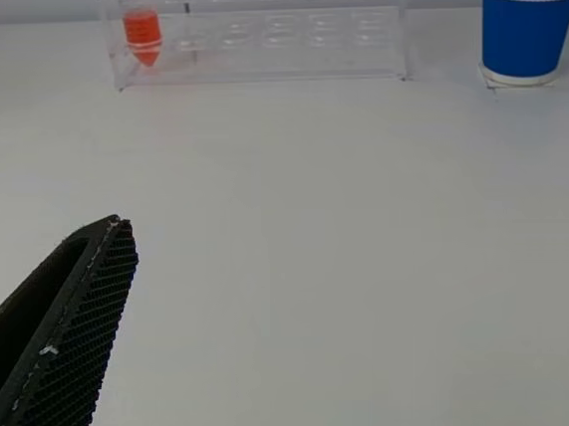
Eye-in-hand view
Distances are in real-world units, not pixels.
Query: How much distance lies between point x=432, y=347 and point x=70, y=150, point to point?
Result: approximately 29.8 cm
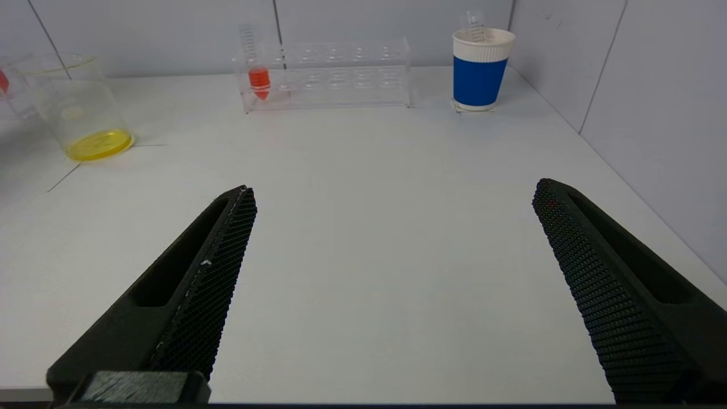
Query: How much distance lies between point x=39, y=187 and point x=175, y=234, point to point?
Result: approximately 20.1 cm
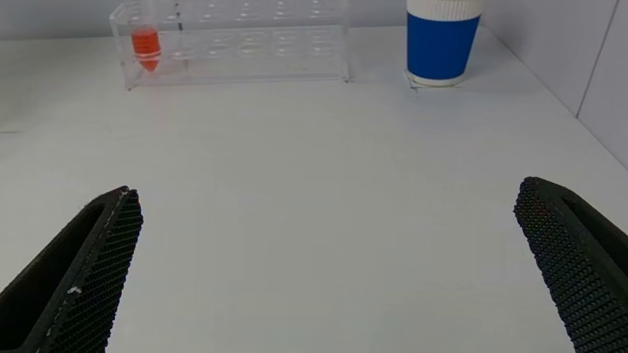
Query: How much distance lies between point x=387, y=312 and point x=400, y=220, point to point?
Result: approximately 8.4 cm
